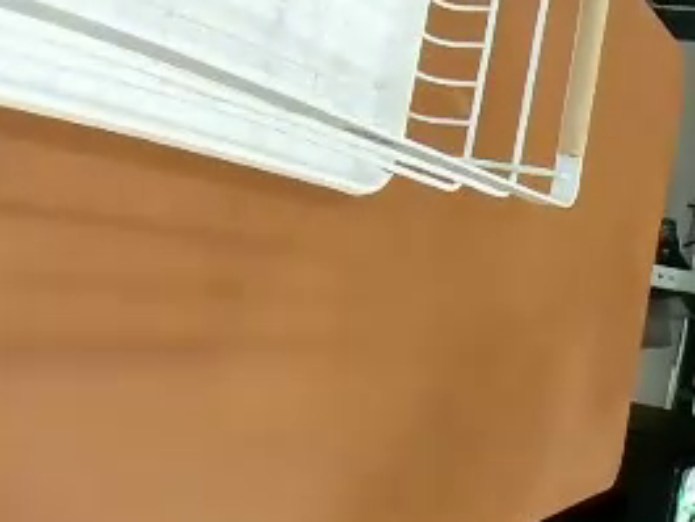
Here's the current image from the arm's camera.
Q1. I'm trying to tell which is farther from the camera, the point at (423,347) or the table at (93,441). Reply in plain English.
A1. The point at (423,347) is further.

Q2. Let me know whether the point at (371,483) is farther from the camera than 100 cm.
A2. No

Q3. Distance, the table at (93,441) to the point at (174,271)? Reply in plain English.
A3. Somewhere around 9.1 cm.

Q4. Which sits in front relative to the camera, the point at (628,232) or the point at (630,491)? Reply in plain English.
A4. The point at (628,232) is nearer.

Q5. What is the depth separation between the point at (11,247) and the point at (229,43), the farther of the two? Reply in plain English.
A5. The point at (229,43) sits 9.4 cm further back.

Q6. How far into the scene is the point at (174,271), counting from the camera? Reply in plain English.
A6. It's about 46.5 cm away.

